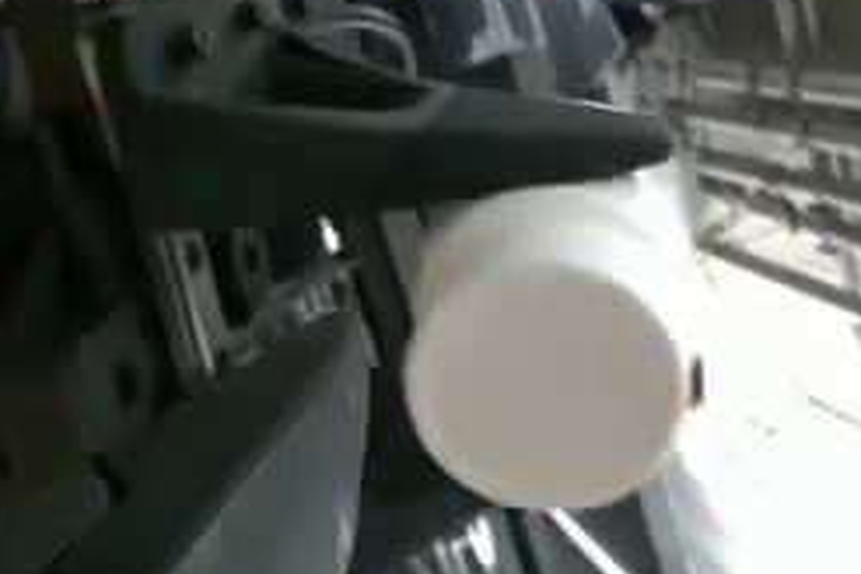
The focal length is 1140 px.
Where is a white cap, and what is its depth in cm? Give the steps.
Position in the image: (551, 348)
Opposite edges: (551, 190), (551, 505)
Span in pixels = 505 - 190 = 315 px
Real span ≈ 4.0 cm
Distance from the camera = focal length × real span / span in pixels = 1140 × 4.0 / 315 = 14.5 cm
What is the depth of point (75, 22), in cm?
14.6
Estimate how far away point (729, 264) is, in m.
3.79
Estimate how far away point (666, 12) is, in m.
3.30
